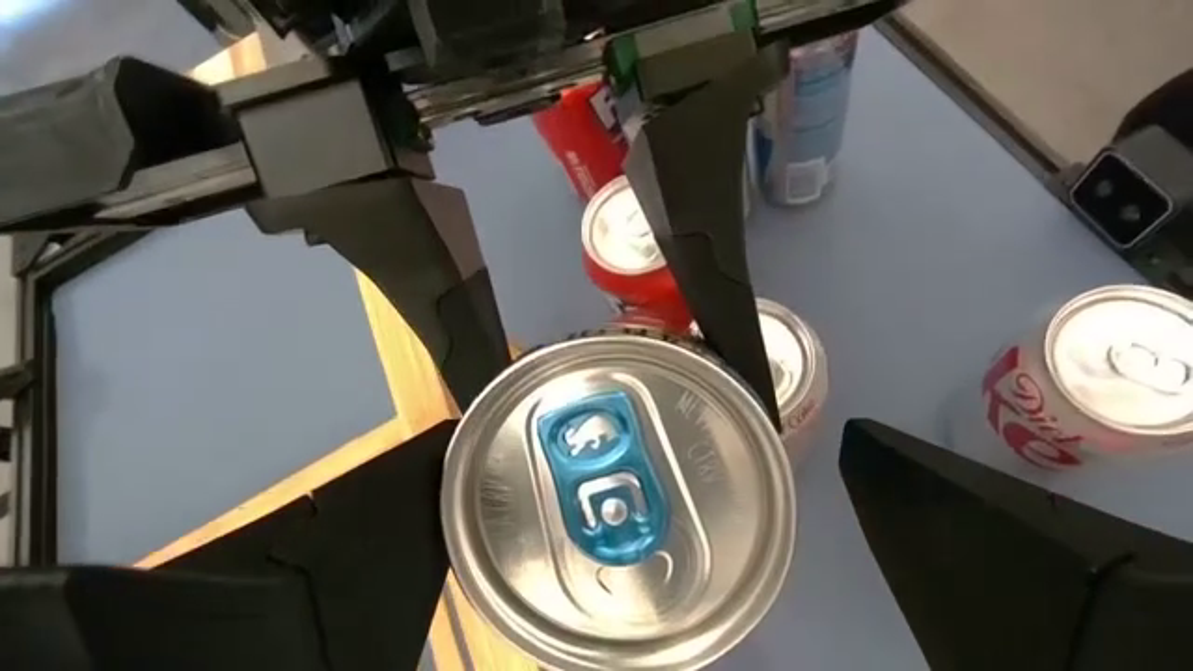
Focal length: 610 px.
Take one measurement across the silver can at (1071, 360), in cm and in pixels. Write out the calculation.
Physical span ≈ 6.2 cm
Endpoints: (1071, 301), (1071, 466)
Span in pixels = 466 − 301 = 165 px
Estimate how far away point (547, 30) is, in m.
0.10
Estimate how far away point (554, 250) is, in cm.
43.3
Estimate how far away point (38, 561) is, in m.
0.45
